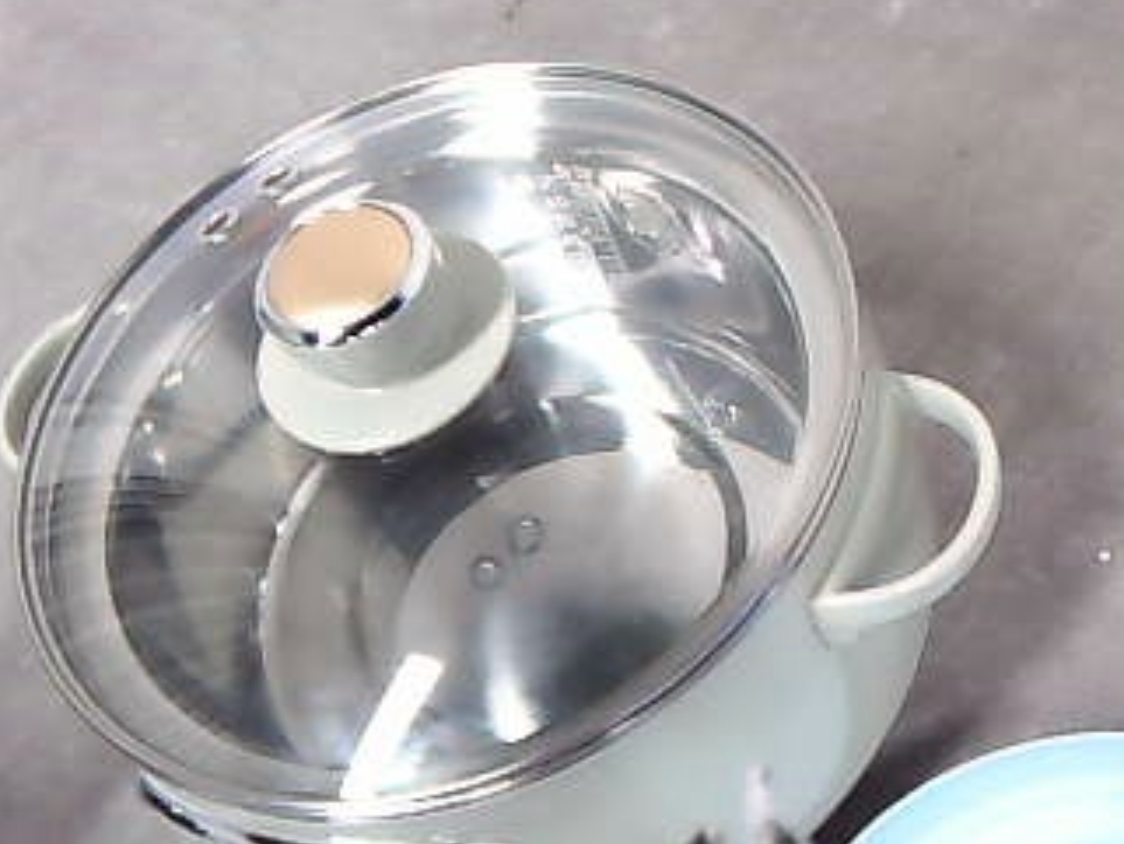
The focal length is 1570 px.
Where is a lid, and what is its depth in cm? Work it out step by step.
Pixel: (442, 320)
Endpoints: (75, 699), (805, 178)
Span in pixels = √((805 - 75)² + (699 - 178)²) = 897 px
Actual span ≈ 23.8 cm
Depth = focal length × actual span / span in pixels = 1570 × 23.8 / 897 = 41.7 cm
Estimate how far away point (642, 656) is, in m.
0.51
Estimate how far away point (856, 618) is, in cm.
39.2
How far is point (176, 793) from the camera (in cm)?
39.8
